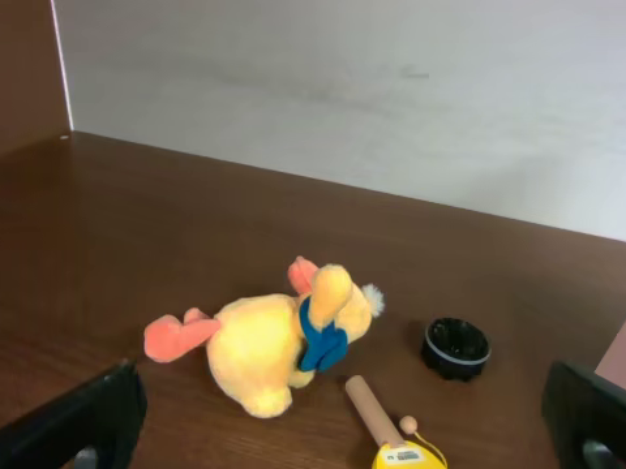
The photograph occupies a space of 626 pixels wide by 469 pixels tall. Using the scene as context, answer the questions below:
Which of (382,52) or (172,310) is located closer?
(172,310)

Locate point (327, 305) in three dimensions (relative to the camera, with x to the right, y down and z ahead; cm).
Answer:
(1.0, 4.3, 25.7)

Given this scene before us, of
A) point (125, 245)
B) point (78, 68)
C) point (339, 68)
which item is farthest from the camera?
point (78, 68)

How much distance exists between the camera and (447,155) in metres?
0.57

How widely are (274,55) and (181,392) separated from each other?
17.83 inches

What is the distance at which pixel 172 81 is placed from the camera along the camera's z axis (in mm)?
634

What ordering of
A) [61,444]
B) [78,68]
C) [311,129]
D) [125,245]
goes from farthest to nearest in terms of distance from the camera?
1. [78,68]
2. [311,129]
3. [125,245]
4. [61,444]

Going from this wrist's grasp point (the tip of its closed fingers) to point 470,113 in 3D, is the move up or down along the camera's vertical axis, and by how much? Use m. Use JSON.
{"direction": "up", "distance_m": 0.193}

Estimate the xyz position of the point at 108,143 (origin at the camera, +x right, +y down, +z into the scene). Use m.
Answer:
(-0.313, -0.140, 0.678)

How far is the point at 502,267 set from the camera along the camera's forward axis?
470mm

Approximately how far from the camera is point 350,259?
0.46 metres

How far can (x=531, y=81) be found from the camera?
50.7 centimetres

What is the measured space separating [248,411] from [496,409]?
17.8 cm

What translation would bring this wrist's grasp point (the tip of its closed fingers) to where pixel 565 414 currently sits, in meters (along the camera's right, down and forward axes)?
(0.045, 0.003, -0.012)

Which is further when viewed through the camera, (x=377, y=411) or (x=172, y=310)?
(x=172, y=310)

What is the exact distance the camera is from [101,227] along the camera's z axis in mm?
467

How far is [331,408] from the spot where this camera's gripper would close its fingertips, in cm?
21.5

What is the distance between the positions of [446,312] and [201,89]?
0.47 metres

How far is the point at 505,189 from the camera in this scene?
0.57 metres

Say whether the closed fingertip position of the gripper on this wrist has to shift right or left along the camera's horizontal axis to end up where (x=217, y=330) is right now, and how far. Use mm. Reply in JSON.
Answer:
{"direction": "left", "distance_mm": 66}

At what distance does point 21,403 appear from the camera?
0.912 feet

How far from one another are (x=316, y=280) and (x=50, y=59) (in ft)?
2.04

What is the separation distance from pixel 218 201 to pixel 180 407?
1.001ft

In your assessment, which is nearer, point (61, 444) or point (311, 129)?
point (61, 444)

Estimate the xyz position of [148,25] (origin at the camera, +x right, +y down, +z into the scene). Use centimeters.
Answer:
(-22.9, -29.3, 60.9)

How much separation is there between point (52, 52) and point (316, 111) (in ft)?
1.32

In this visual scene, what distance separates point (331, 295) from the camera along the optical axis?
0.25 meters
